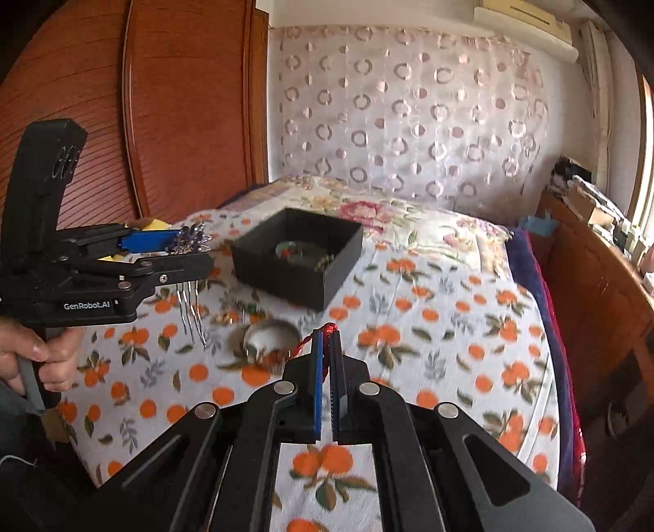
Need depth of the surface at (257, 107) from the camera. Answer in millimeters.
About 1811 mm
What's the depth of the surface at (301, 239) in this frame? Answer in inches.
About 14.9 in
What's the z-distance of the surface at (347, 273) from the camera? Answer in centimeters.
About 32.2 cm
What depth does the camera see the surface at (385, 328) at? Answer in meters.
About 0.261 m
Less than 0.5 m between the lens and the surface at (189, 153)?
No
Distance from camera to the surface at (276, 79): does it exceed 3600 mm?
No
